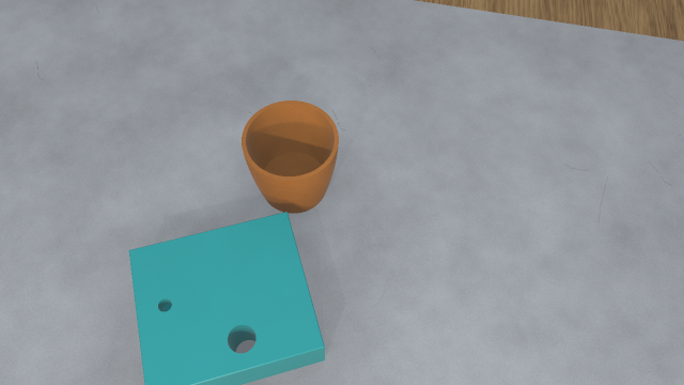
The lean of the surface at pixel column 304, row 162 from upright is 90°.
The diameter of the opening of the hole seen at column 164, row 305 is 0.7 centimeters.
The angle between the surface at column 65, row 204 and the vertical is 90°.
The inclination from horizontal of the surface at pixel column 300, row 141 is 81°.
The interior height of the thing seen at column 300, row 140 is 4.2 centimeters.
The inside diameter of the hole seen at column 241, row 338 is 1.4 centimeters.
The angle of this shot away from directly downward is 30°.
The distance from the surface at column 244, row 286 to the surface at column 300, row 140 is 10.1 centimeters.
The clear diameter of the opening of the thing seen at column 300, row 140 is 4.8 centimeters.
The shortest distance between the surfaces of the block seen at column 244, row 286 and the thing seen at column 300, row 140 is 0.9 centimeters.
